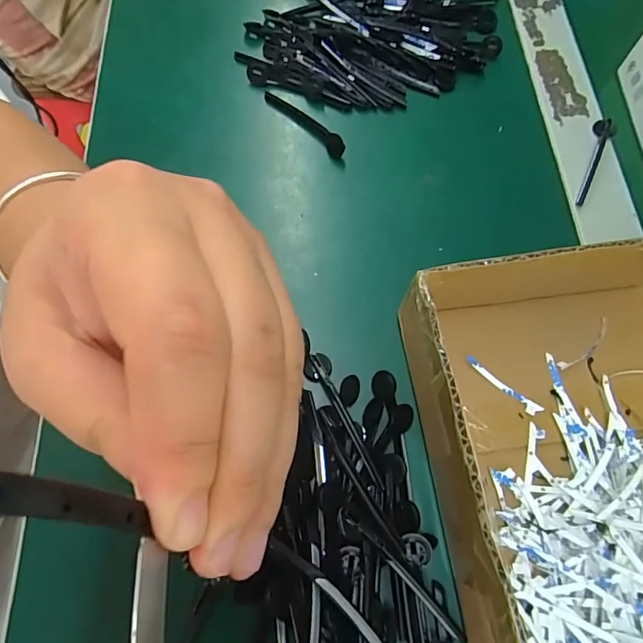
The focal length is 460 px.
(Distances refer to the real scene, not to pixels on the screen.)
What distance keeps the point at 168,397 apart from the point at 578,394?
220mm

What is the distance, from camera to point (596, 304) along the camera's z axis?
25.0 centimetres

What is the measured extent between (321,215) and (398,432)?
5.30 inches

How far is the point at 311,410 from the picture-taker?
0.740 feet

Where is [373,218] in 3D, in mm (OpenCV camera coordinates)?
(31, -62, 275)

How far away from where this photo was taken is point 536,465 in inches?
8.78

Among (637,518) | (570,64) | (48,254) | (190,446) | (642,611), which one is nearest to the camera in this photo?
(190,446)

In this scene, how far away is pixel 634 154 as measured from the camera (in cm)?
30.2

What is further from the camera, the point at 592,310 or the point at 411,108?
the point at 411,108

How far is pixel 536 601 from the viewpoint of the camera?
0.19 meters

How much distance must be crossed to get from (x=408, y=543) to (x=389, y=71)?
29.2cm

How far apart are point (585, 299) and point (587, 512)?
111mm

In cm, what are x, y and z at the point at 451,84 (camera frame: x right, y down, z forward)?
(8.9, -16.2, 31.4)

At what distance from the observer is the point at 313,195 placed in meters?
0.28

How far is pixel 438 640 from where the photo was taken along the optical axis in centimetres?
19.6

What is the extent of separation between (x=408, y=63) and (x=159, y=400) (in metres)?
0.31

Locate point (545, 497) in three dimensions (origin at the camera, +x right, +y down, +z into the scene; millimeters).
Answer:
(105, 83, 217)

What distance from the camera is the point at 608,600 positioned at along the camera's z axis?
0.19m

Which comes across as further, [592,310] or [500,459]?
[592,310]

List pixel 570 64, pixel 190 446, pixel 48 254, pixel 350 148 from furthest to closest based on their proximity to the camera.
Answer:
pixel 570 64 > pixel 350 148 > pixel 48 254 > pixel 190 446

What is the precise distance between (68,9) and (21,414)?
0.52 metres

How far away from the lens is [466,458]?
0.573ft

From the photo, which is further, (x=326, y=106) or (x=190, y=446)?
(x=326, y=106)
